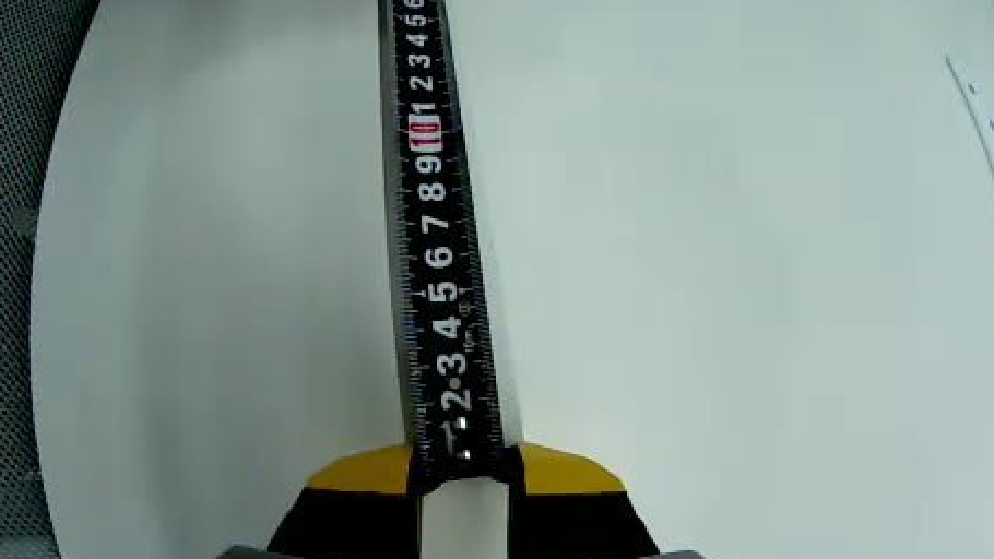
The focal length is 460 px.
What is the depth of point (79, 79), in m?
0.167
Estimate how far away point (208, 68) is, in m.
0.166
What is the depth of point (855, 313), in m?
0.139
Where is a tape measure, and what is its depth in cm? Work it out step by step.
Position in the image: (440, 284)
Endpoints: (389, 218), (472, 208)
Size in the image = sqrt((472 - 389)^2 + (218 - 208)^2) = 84 px
Real size ≈ 2.3 cm
Distance from the camera = focal length * real size / size in the image = 460 * 2.3 / 84 = 12.6 cm
